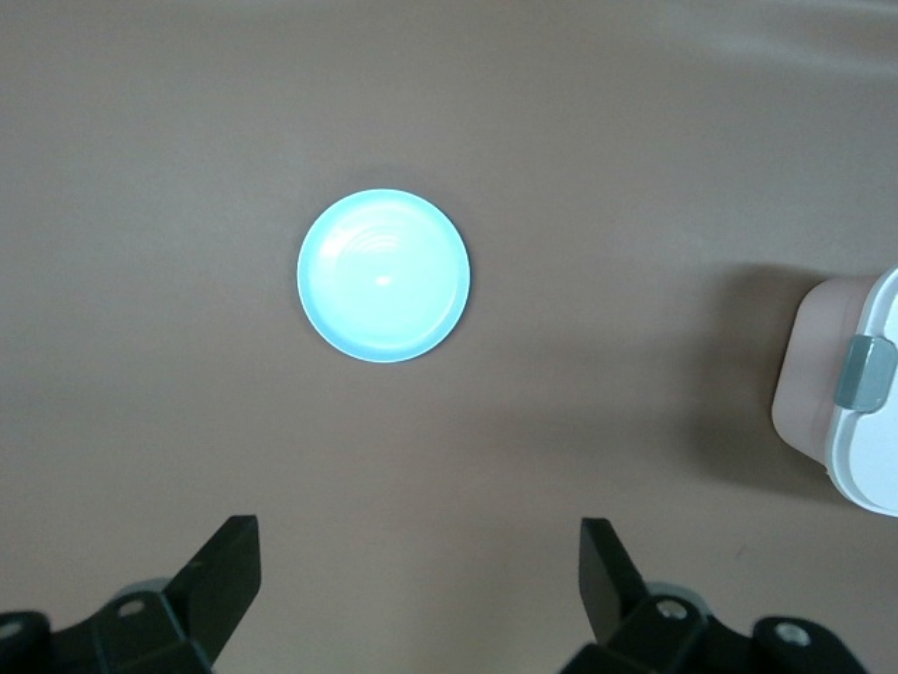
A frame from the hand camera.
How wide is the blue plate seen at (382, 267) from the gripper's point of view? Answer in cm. 18.4
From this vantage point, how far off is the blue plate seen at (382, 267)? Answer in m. 0.596
